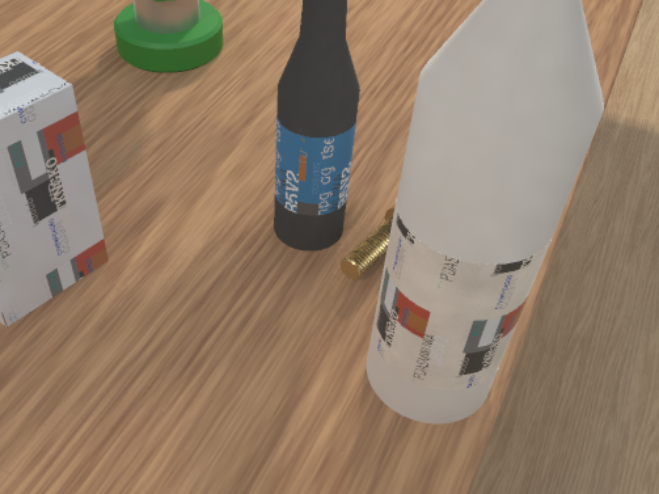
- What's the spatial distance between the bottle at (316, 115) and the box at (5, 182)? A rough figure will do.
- about 22 centimetres
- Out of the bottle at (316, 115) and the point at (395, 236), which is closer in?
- the point at (395, 236)
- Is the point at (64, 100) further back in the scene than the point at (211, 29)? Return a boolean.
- false
